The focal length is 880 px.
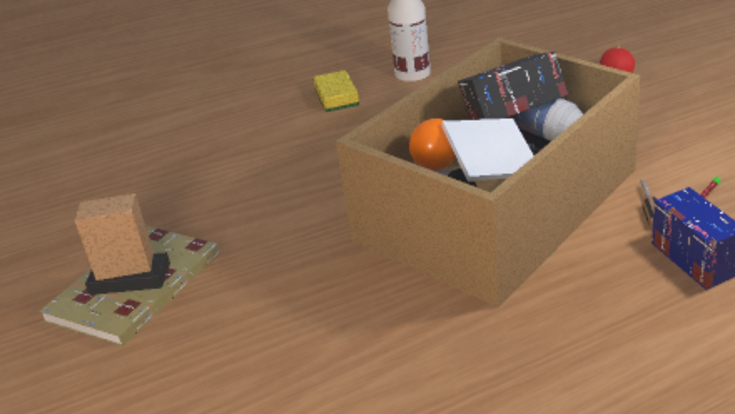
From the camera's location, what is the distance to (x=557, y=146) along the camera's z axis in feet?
3.675

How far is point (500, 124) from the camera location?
122.8 cm

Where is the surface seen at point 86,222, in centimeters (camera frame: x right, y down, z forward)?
(-34.7, 1.7, 117.8)

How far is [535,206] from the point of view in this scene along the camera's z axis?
1126 millimetres

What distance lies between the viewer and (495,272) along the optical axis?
3.626 feet

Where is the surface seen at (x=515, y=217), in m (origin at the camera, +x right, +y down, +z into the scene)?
(0.187, 0.014, 1.095)

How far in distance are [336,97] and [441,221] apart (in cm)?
54.3

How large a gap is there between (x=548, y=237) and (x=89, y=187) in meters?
0.758

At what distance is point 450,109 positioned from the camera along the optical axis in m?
1.348

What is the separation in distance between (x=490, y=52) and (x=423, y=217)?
1.211 ft

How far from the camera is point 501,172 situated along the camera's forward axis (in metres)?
1.156

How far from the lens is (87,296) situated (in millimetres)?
1242

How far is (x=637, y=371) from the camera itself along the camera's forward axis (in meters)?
1.016

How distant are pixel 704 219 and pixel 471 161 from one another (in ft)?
1.040

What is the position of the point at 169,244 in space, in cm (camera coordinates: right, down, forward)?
(-27.5, 5.1, 131.3)

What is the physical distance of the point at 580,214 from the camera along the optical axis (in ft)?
4.072

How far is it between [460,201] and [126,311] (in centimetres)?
45.8
